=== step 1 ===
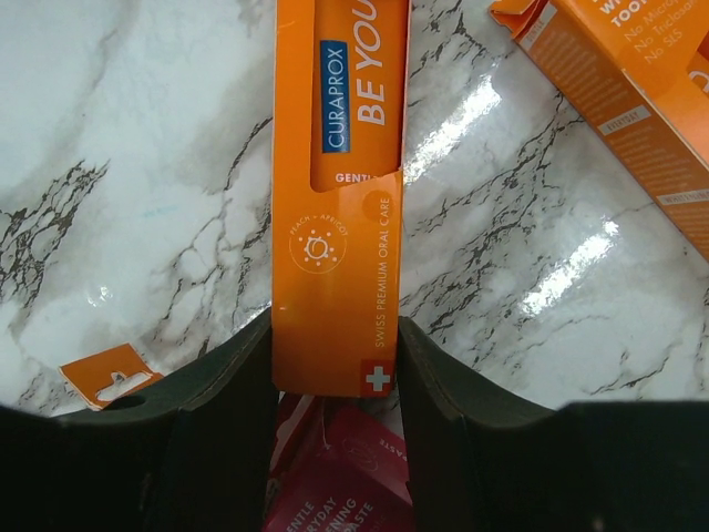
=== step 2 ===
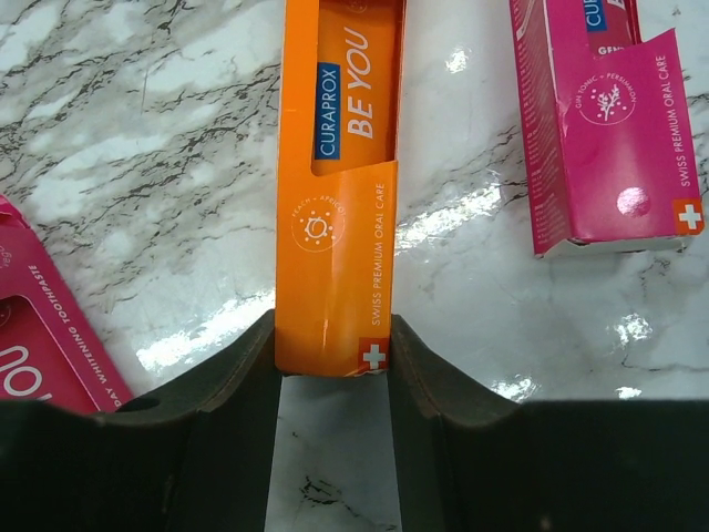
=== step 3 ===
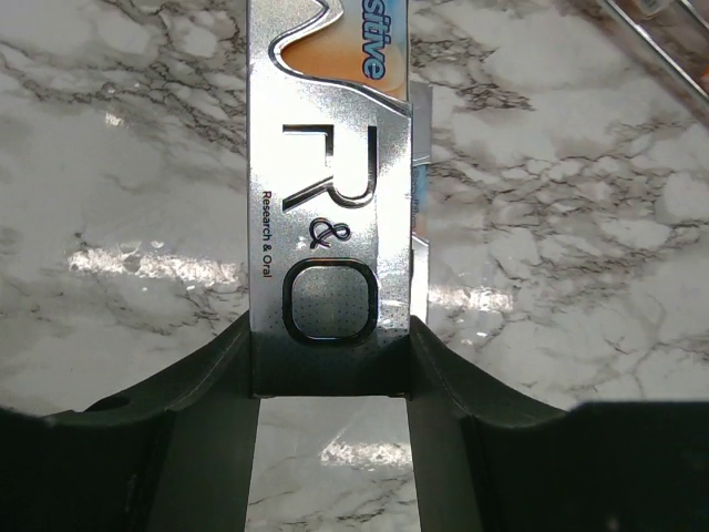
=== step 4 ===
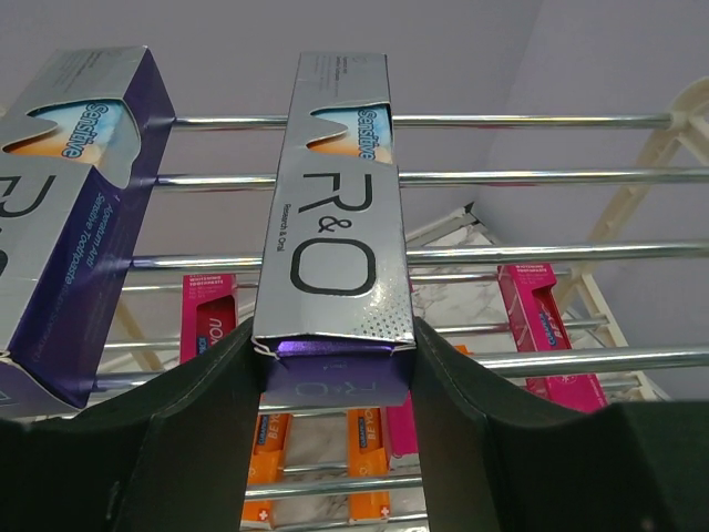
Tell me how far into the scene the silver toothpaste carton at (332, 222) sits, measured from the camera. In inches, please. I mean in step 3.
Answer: 4.8in
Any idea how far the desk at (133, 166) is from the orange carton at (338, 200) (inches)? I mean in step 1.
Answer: 3.5in
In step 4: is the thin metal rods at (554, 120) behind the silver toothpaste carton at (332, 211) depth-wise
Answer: yes
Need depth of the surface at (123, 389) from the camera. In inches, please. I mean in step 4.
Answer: 6.1in
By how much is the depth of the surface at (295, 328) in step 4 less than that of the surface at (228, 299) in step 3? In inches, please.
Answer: 5.9in
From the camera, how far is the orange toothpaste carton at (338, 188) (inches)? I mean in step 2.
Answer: 4.8in
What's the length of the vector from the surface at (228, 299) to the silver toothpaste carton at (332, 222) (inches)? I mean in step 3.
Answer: 6.4in
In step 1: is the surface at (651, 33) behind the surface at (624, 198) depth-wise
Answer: no
